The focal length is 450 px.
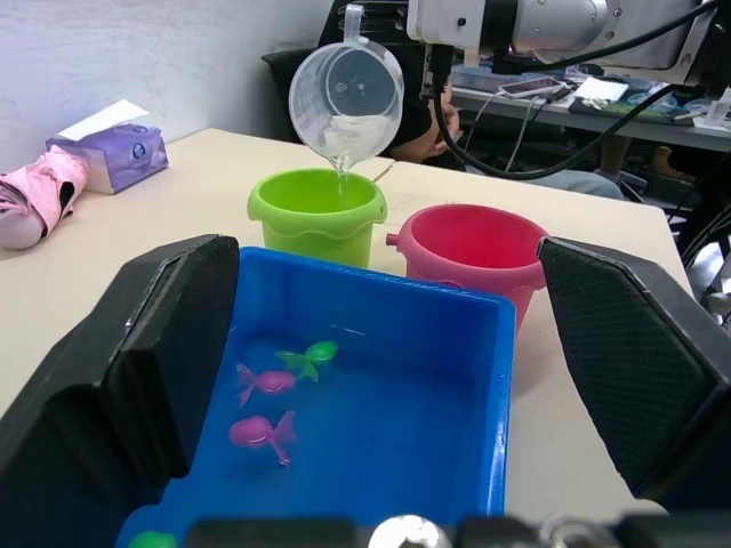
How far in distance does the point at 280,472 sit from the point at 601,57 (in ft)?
1.050

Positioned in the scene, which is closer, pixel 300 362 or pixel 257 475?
pixel 257 475

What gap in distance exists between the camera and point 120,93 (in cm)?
66.3

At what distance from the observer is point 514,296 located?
0.928 ft

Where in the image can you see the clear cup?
(345, 94)

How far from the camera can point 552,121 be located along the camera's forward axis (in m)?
1.032

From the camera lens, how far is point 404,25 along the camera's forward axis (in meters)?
0.307

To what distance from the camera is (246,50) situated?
0.860 m

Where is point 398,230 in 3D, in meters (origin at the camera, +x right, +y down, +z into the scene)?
(0.036, -0.042, 0.463)

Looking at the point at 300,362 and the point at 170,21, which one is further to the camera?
the point at 170,21

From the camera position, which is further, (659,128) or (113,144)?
(659,128)

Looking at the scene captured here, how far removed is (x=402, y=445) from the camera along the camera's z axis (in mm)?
245

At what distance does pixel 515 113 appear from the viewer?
1.063m

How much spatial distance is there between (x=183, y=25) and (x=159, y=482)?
0.852 meters

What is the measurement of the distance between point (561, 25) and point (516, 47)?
1.13 inches

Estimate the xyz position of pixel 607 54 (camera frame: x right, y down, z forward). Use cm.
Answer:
(15.6, -13.8, 28.1)

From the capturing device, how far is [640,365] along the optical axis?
0.065 m
